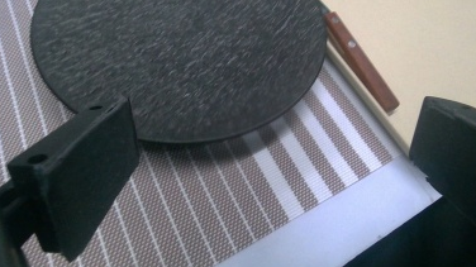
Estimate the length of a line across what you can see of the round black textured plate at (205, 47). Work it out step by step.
True size: about 19.0 cm
Opposite edges: (36, 61), (322, 61)
Apparent size = 322 - 36 = 286 px
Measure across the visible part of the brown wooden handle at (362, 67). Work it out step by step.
True size: about 9.7 cm
Opposite edges: (325, 15), (392, 109)
Apparent size = sqrt((392 - 325)^2 + (109 - 15)^2) = 115 px
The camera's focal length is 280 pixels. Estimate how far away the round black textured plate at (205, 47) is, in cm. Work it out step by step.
Distance from the camera = focal length * true size / apparent size = 280 * 19.0 / 286 = 18.6 cm
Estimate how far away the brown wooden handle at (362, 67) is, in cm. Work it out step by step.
Distance from the camera = focal length * true size / apparent size = 280 * 9.7 / 115 = 23.6 cm
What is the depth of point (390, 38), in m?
0.24
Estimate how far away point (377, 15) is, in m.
0.26
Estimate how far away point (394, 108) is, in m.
0.21
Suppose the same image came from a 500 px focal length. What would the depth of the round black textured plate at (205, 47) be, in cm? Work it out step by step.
Distance from the camera = focal length * true size / apparent size = 500 * 19.0 / 286 = 33.2 cm
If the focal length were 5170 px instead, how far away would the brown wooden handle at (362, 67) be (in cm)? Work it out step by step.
Distance from the camera = focal length * true size / apparent size = 5170 * 9.7 / 115 = 436.1 cm
